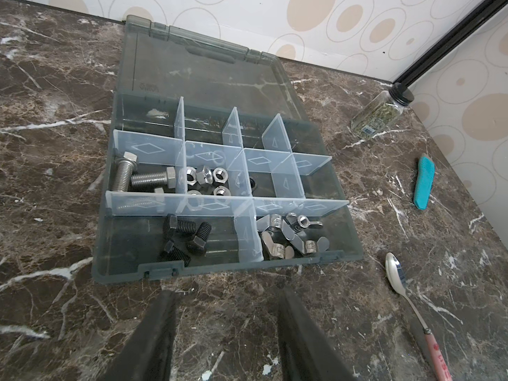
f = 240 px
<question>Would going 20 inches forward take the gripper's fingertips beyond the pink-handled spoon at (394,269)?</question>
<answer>yes</answer>
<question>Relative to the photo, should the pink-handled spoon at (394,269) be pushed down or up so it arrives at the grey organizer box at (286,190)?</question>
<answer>up</answer>
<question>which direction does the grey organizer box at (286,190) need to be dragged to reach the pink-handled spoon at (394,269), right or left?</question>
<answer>right</answer>
